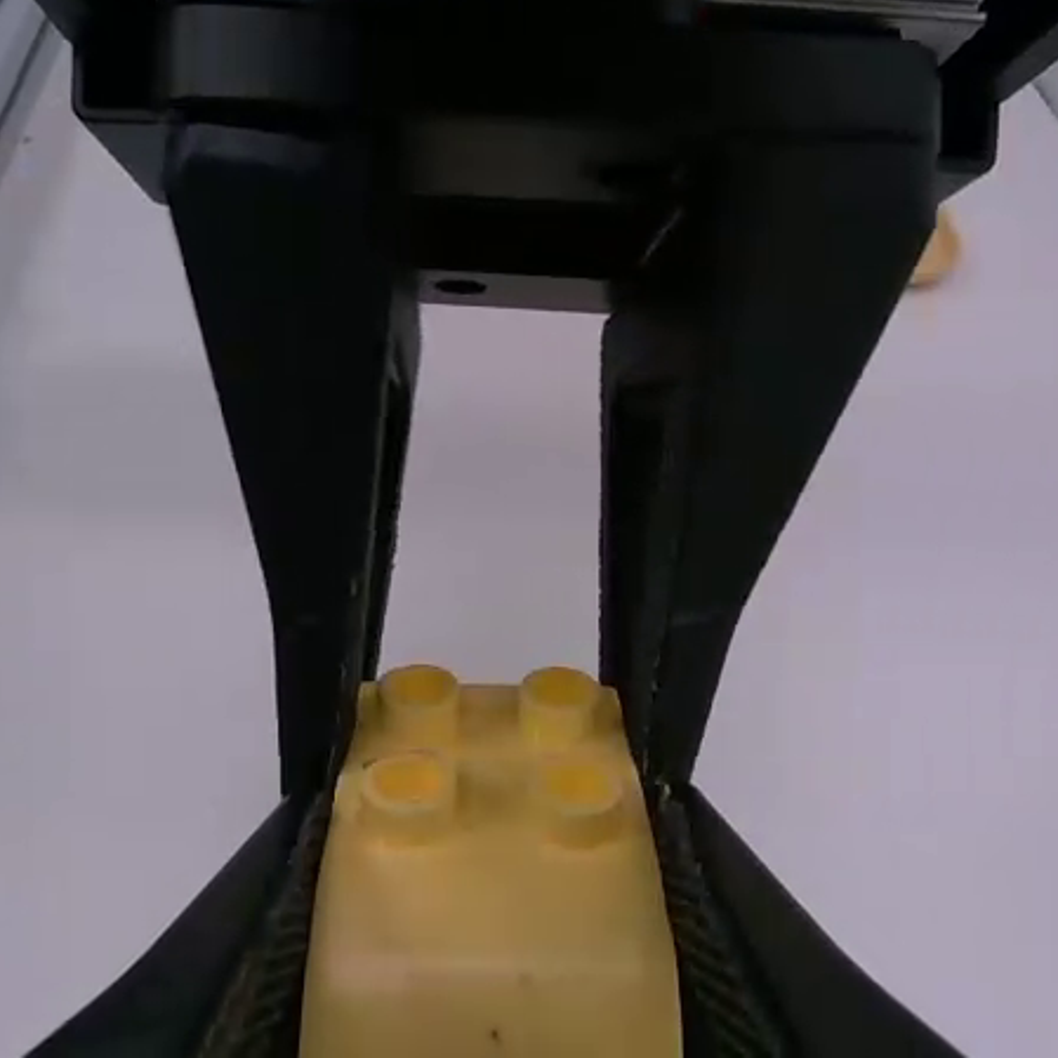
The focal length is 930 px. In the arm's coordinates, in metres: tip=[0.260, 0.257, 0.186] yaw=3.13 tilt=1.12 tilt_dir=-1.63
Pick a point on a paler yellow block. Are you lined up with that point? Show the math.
Paler yellow block: pixel (488, 917)
Spot straight below the gripper: (495, 842)
Offset right in the image ≈ -0.001 m
Offset up in the image ≈ -0.010 m
Image right, in the arm's axes = (cos(yaw), sin(yaw)) = (cos(3.13), sin(3.13)) = (-1.000, 0.012)
Image up, in the arm's axes = (-sin(yaw), cos(yaw)) = (-0.012, -1.000)
Move = offset right × image right + offset up × image up = -0.001 × (-1.000, 0.012) + (-0.010) × (-0.012, -1.000) = (0.001, 0.010) m
Goal = tip + move = (0.260, 0.257) + (0.001, 0.010) = (0.261, 0.267) m
Distance to move = √(0.001² + 0.010²) = 0.010 m
Lined up (within 0.02 m)? 0.010 < 0.02, so yes
